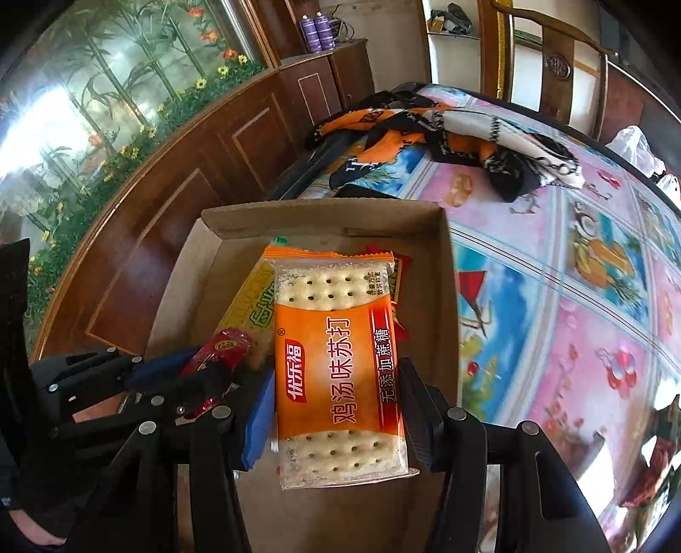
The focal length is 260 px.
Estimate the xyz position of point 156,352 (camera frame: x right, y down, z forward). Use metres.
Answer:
(-0.141, 0.046, 0.167)

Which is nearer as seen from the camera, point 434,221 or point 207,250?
point 434,221

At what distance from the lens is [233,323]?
0.168 m

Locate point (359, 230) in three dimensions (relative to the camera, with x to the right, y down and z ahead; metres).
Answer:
(0.018, -0.047, 0.192)

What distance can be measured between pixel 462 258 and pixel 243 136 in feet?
3.281

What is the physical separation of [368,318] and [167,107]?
99.2 cm

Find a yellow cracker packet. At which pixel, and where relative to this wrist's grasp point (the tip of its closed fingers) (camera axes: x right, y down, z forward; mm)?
(251, 306), offset (-58, -27, 40)

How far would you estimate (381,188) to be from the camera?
24.2 centimetres

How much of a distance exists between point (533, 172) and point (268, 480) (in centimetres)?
34.7

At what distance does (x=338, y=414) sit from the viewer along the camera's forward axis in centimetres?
10.0

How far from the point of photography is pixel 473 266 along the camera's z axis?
7.19 inches

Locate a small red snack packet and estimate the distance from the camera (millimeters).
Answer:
(224, 347), 144 millimeters

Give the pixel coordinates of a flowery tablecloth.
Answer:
(574, 319)

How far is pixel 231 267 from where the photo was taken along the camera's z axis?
218 mm

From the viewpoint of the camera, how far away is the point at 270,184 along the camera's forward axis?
1.085 m

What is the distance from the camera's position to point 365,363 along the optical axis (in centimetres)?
10.9

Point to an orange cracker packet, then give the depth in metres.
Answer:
(336, 362), 0.109 metres

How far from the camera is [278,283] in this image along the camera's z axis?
12.5cm

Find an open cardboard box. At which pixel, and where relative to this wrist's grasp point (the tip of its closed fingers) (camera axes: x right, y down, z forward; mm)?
[449,298], offset (63, -34, 10)

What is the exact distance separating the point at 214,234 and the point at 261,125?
37.40 inches

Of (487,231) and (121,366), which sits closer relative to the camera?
(121,366)

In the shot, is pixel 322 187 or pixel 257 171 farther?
pixel 257 171
